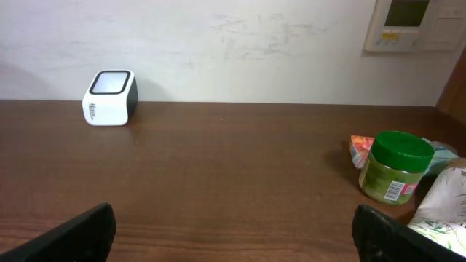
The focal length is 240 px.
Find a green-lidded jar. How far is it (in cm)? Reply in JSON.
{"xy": [400, 156], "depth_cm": 28.5}
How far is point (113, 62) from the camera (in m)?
0.58
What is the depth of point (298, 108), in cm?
61.8
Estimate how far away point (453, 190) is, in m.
0.31
